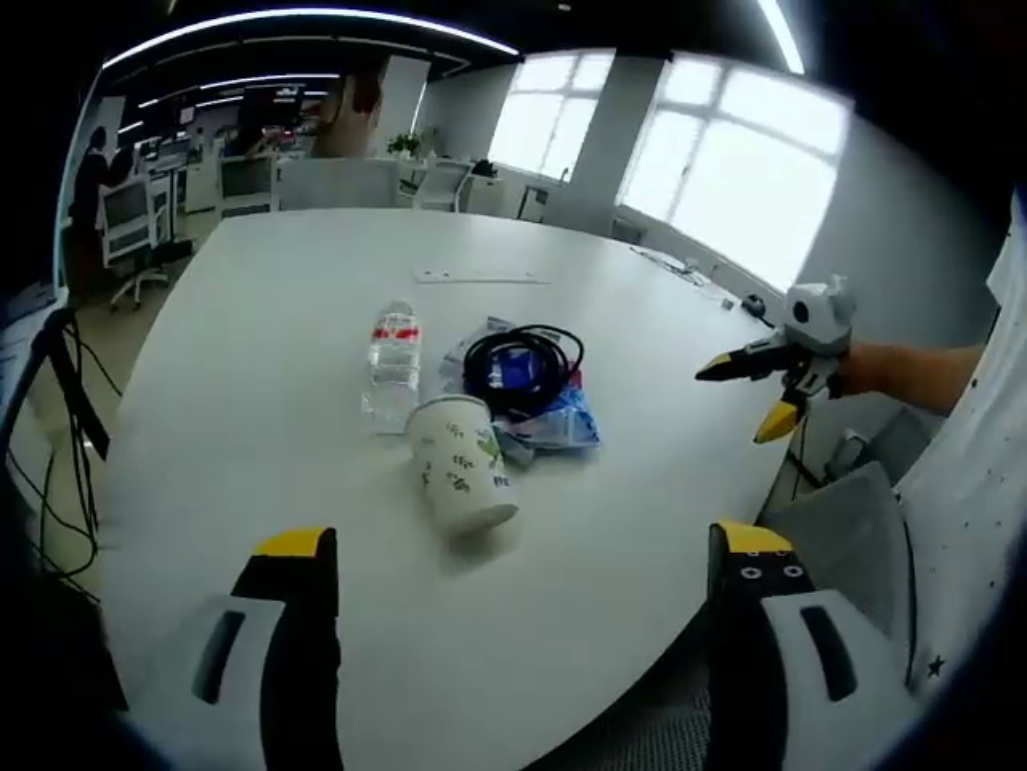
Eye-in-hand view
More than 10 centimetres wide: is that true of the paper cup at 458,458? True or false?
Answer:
False.
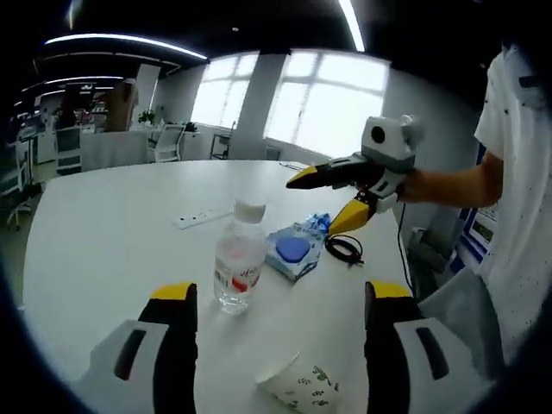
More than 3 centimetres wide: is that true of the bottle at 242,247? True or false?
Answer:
True.
